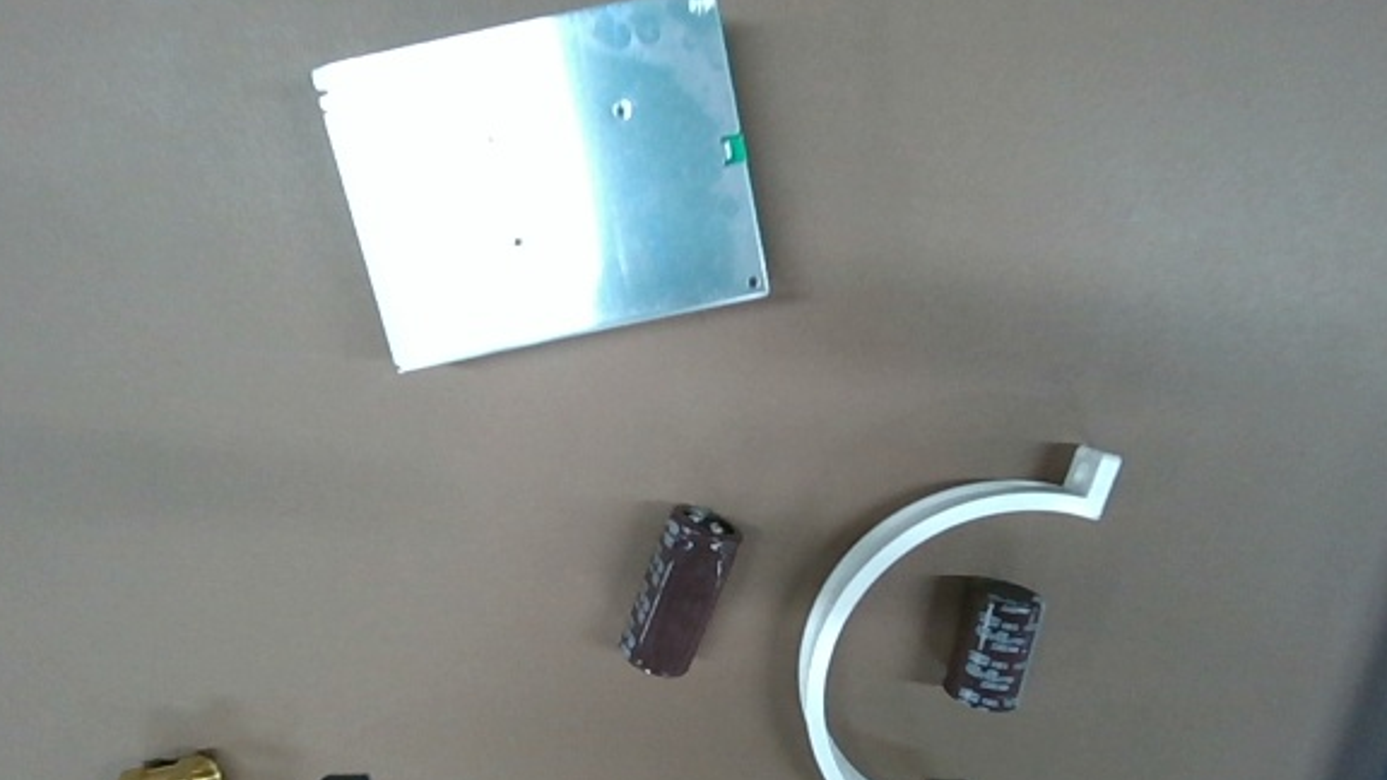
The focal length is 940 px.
The dark brown electrolytic capacitor at x=694, y=552 measures 28 millimeters across.
The true width of the dark cylindrical electrolytic capacitor at x=1000, y=612 is 27 millimeters.
Judging from the image, the dark cylindrical electrolytic capacitor at x=1000, y=612 is about 49 millimeters long.
The true length of the dark brown electrolytic capacitor at x=694, y=552, not its pixel size, is 66 millimeters.
The dark brown electrolytic capacitor at x=694, y=552 and the dark cylindrical electrolytic capacitor at x=1000, y=612 are 120 millimeters apart.
